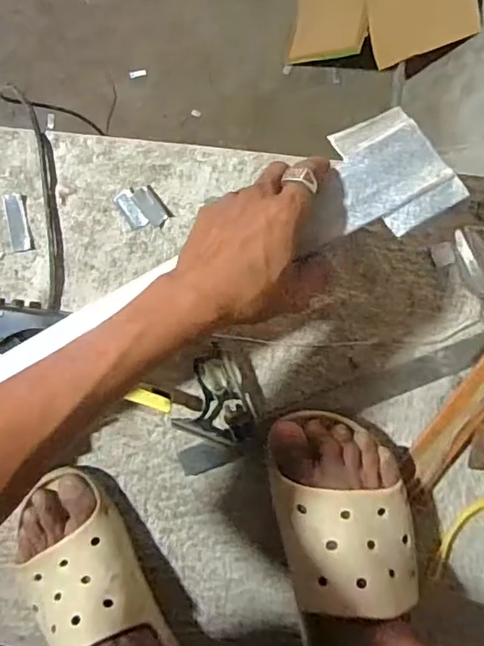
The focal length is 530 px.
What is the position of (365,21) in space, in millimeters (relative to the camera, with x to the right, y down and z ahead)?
(311, -766, 1297)

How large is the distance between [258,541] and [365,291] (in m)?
0.254

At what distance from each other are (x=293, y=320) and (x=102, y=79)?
1261mm

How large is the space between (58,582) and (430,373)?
0.379m

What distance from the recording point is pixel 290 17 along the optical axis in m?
1.471

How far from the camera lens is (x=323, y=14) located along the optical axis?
4.535ft

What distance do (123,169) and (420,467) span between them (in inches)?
14.83

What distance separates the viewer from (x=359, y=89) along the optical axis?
1531 millimetres

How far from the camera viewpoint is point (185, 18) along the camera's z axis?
1.455 meters

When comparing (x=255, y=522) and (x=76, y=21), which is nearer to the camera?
(x=255, y=522)

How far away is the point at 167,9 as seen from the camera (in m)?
1.439

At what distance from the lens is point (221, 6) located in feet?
4.759

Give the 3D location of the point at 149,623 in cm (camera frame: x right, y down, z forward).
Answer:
(-8.9, 25.3, 52.7)

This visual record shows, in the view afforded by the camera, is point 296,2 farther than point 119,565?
Yes

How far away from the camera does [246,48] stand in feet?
4.937

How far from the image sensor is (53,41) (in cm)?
140.0

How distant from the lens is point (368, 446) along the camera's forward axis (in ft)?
1.713

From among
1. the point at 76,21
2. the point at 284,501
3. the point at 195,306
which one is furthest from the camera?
the point at 76,21

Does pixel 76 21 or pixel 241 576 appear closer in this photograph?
pixel 241 576

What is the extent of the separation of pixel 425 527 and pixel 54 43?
4.897 feet

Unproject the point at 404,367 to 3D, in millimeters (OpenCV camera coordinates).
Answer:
(138, 30, 537)

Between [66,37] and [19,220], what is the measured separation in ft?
4.034

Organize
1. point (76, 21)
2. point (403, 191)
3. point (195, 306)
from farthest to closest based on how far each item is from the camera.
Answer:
1. point (76, 21)
2. point (403, 191)
3. point (195, 306)
